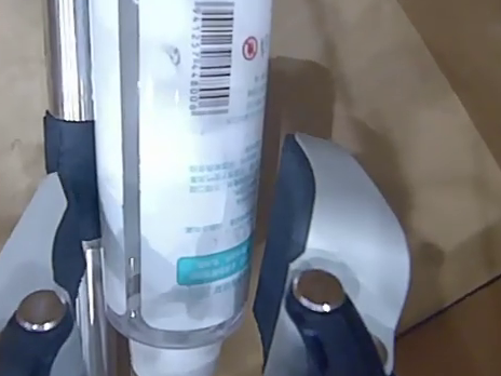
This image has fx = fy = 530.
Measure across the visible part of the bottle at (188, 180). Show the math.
Actual size ≈ 3.7 cm
Edge pixels: (97, 178), (257, 183)
Size in the image = √((257 - 97)² + (183 - 178)²) = 160 px
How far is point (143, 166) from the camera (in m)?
0.114
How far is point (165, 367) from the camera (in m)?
0.135
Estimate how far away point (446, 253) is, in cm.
16.2
